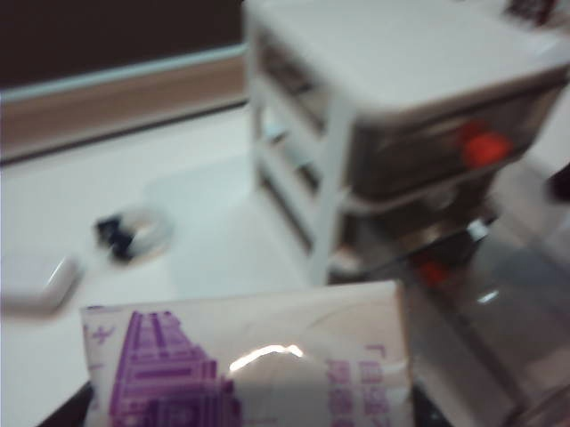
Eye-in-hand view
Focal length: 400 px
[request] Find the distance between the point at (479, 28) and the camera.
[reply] The point at (479, 28) sits about 23.1 cm away.
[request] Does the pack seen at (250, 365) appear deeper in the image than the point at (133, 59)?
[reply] no
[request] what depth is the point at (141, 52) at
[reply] It's 52.7 cm away.
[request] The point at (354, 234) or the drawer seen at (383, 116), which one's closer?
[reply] The drawer seen at (383, 116) is closer to the camera.
